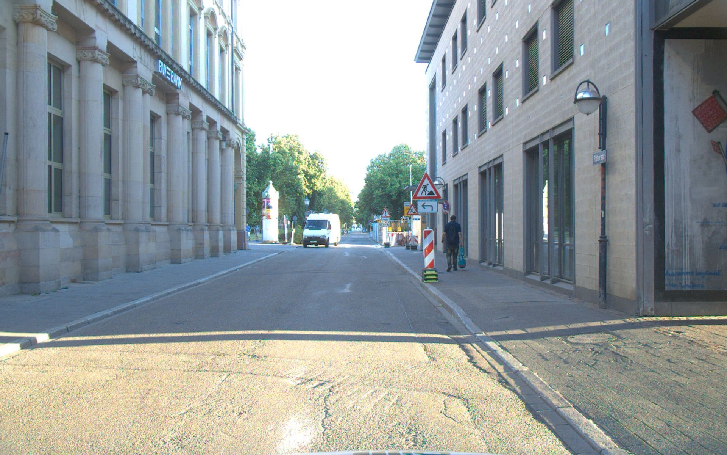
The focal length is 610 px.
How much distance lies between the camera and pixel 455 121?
27.8m

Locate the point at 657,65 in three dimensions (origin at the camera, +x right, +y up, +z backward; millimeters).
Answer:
(4410, 2320, -9377)

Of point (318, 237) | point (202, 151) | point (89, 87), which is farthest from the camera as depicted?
point (318, 237)

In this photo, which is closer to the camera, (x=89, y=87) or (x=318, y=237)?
(x=89, y=87)

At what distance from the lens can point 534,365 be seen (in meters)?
6.91

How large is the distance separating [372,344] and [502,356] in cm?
172

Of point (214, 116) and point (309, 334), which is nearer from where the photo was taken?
point (309, 334)

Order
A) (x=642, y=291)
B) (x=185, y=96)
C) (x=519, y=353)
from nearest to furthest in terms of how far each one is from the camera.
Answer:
(x=519, y=353) < (x=642, y=291) < (x=185, y=96)

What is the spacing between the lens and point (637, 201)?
31.0 ft

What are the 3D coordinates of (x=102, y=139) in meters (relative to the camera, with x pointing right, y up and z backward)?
(-7.26, 2.18, -16.62)

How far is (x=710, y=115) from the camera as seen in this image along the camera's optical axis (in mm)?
9356

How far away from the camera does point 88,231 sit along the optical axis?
16174mm

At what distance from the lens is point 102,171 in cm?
1656

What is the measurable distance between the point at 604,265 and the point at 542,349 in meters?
3.38

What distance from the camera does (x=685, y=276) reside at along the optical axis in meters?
9.33

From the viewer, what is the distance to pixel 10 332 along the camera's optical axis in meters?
9.20

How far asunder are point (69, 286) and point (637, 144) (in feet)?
42.8

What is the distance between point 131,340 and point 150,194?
12629mm

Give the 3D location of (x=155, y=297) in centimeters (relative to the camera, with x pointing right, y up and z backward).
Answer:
(-484, -158, -1378)

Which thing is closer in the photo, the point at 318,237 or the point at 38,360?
the point at 38,360

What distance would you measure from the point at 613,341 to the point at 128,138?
16171 millimetres

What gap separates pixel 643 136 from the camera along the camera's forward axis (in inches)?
368

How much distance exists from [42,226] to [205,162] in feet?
47.6
